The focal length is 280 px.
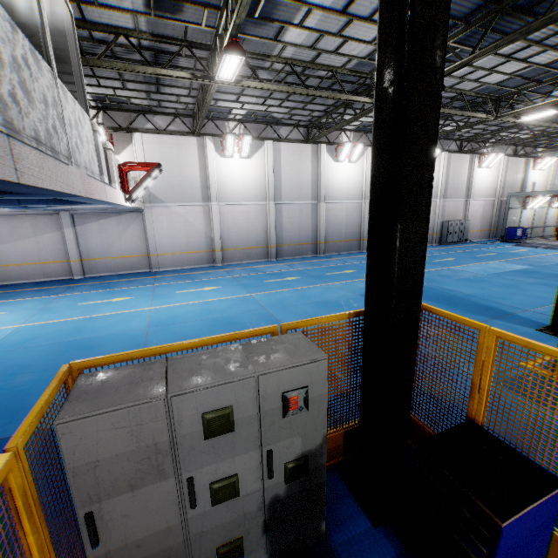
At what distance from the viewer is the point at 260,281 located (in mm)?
14406

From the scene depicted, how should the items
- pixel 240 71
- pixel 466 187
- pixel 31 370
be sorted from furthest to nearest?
pixel 466 187
pixel 240 71
pixel 31 370

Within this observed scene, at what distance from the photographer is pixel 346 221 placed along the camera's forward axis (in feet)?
72.2

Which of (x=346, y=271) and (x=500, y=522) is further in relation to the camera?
(x=346, y=271)

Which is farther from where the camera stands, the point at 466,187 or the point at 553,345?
the point at 466,187

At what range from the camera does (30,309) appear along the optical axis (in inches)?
434

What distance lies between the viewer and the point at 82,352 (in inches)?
291

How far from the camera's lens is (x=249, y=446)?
241 cm

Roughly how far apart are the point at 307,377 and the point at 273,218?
58.3 feet

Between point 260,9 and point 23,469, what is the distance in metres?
10.9

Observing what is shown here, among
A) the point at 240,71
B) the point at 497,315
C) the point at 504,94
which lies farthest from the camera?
the point at 504,94

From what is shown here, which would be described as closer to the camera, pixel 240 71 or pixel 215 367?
pixel 215 367

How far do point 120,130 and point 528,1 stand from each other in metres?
17.6

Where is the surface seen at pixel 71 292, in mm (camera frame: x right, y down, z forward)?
(-9840, 642, 13258)

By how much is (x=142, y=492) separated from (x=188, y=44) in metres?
12.2

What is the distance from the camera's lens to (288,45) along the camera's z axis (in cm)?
978

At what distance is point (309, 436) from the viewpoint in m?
2.64

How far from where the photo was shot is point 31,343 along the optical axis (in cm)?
803

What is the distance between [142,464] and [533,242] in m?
32.4

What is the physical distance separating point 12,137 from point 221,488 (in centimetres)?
350

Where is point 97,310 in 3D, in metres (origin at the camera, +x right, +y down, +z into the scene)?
(-6.91, 1.21, 10.60)

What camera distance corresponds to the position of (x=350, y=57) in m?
10.7

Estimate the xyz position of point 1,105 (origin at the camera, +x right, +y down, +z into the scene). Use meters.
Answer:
(-2.35, -1.47, 2.36)
